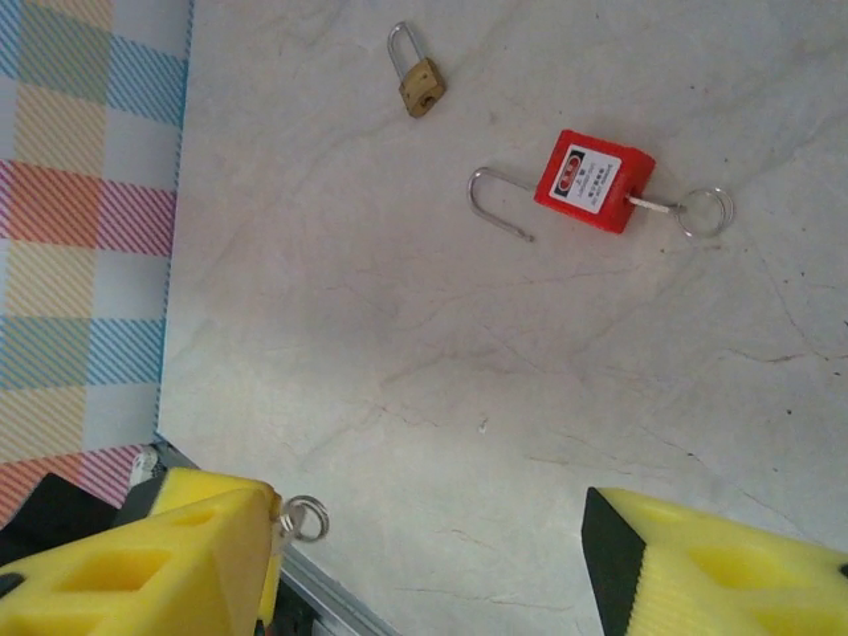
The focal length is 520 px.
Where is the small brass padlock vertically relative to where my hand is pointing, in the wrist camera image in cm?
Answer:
Up 6 centimetres
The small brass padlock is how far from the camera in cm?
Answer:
34 centimetres
